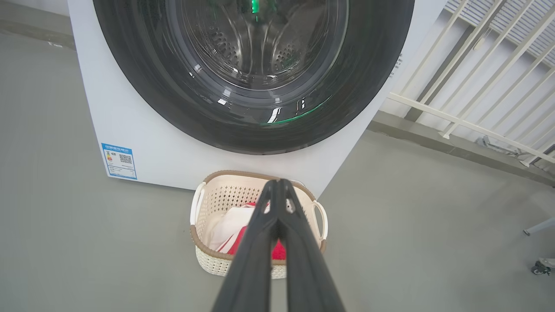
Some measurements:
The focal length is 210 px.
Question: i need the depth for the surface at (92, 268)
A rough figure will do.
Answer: The camera is 388mm from the surface at (92, 268).

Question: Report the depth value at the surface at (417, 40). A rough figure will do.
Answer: Estimated at 374mm.

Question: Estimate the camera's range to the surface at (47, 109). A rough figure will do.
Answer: Its depth is about 579mm.

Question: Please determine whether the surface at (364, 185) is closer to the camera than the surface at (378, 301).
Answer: no

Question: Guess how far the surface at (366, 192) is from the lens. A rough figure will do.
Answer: That's 999mm.

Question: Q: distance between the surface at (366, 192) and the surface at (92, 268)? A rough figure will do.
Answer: ~998mm

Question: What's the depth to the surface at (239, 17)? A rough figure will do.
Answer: About 391mm.

